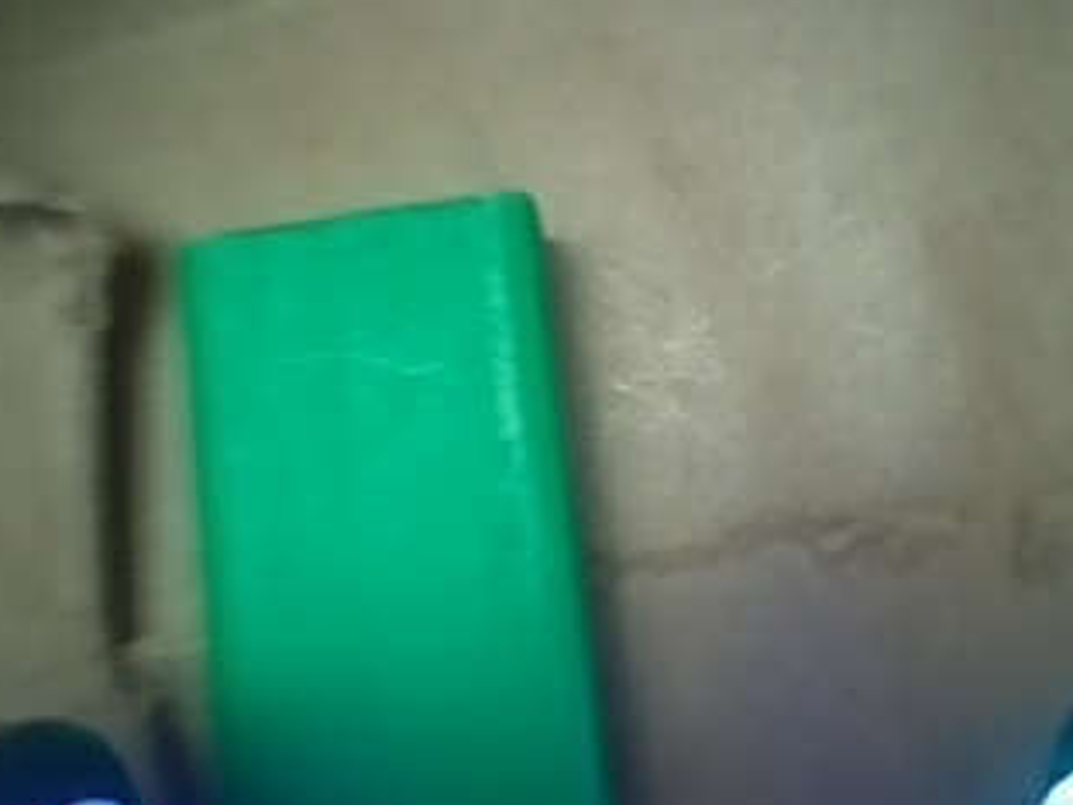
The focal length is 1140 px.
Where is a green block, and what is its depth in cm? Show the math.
Location: (407, 693)
Edges: (212, 642), (581, 601)
Size in pixels = sqrt((581 - 212)**2 + (642 - 601)**2) = 371 px
True size ~ 2.9 cm
Depth = focal length * true size / size in pixels = 1140 * 2.9 / 371 = 8.9 cm
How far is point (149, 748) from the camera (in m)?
0.101
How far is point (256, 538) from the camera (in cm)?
8.7
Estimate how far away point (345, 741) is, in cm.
8.5
